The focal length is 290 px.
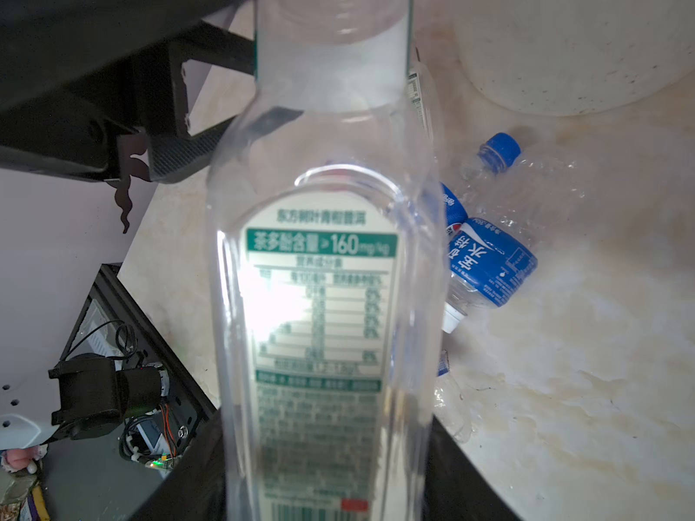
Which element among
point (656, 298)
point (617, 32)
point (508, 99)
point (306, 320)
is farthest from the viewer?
point (508, 99)

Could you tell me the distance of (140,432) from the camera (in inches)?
17.34

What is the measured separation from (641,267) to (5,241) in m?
0.838

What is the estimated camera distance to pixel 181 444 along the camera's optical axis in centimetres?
40.9

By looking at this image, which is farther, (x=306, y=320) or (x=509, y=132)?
(x=509, y=132)

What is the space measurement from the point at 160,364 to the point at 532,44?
565 mm

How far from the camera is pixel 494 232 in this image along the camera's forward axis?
0.241m

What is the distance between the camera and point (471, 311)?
296mm

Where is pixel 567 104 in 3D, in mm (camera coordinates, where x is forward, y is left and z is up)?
(270, -192, 129)

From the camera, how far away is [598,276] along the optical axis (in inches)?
10.38

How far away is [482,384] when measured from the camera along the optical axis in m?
0.285

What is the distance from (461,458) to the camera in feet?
0.235

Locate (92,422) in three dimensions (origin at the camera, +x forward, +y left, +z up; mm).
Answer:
(325, 301, -179)

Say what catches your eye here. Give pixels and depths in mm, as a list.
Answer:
- held bottle [323, 293]: 54 mm

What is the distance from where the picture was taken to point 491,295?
243mm

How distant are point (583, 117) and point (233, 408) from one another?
35.8cm

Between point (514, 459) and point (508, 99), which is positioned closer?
point (514, 459)

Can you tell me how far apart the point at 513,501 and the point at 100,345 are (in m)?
0.667
